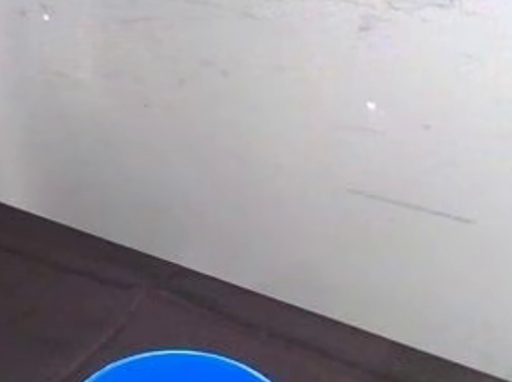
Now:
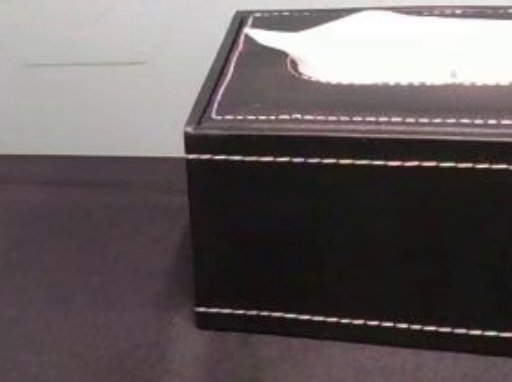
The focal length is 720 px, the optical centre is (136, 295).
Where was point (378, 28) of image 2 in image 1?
out of view
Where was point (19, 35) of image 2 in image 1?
[350, 161]
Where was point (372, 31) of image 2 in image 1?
out of view
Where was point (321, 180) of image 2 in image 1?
out of view
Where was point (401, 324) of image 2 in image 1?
out of view
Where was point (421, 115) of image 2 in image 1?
out of view
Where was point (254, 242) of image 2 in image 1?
out of view
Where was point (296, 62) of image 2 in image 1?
out of view
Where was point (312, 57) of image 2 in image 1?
out of view
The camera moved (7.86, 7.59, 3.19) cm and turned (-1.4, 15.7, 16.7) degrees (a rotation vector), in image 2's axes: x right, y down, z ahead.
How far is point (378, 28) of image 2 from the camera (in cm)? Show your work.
Same point in image 1: out of view, so can't triangulate
Depth: about 27.9 cm
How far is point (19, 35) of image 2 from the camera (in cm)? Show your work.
Same point in image 1: (350, 161)
Lens distortion: small
Corrected for the turn = (350, 161) rotated by (1.4, -15.7, -16.7) degrees = (102, 122)
Disparity in y = 122 - 35 = 87 px
Pixels from centre = 122 - 295 = -173 px
Depth = (focal length * move down - pixels from centre * move ahead) / disparity = (720 * 7.59 - (-173) * 3.19) / 87 = (5464.8 - (-551.87)) / 87 = 6016.67 / 87 = 69.2 cm
